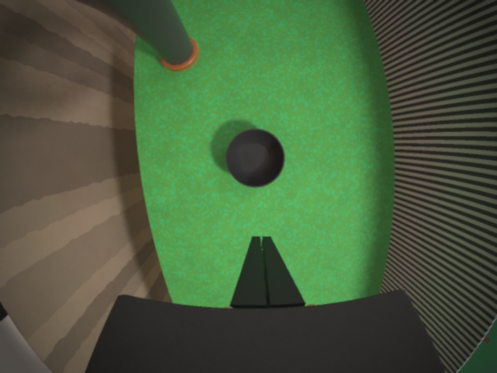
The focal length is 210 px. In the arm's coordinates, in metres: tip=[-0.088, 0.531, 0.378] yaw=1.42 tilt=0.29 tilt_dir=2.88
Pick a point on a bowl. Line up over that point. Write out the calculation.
Bowl: at (255, 158)
Going straight down, the gripper lands at: (247, 180)
Offset right in the picture ≈ 0.017 m
Offset up in the picture ≈ 0.044 m
Picture right, in the arm's axes = (cos(yaw), sin(yaw)) = (cos(1.42), sin(1.42)) = (0.150, 0.989)
Picture up, in the arm's axes = (-sin(yaw), cos(yaw)) = (-0.989, 0.150)
Move = offset right · picture right + offset up · picture up = 0.017 · (0.150, 0.989) + 0.044 · (-0.989, 0.150) = (-0.041, 0.023) m
Goal = tip + move = (-0.088, 0.531) + (-0.041, 0.023) = (-0.129, 0.554) m
Distance to move = √((-0.041)² + 0.023²) = 0.047 m
Already lined up (within 0.02 m)? 0.047 ≥ 0.02, so no
